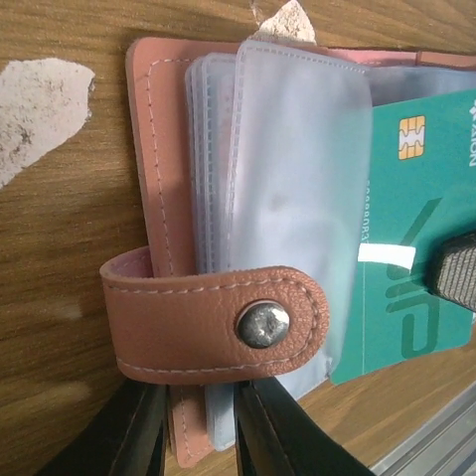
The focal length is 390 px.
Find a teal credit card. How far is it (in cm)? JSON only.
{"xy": [429, 140], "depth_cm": 10.7}
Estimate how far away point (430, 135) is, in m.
0.107
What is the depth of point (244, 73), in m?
0.075
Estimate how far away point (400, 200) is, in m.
0.112
